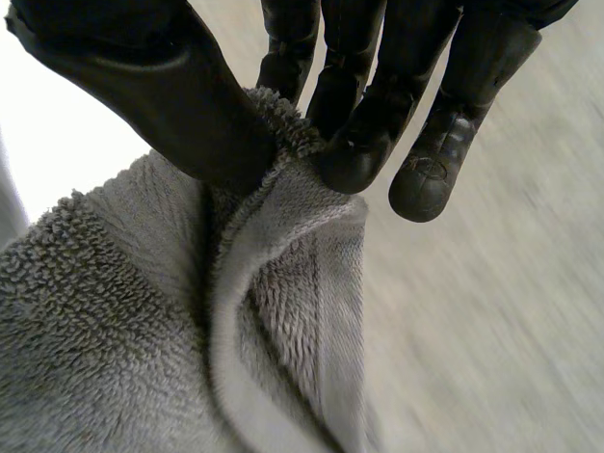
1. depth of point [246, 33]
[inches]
26.2 in.
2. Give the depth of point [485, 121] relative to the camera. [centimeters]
53.4 cm.
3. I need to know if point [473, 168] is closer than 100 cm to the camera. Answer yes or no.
Yes.
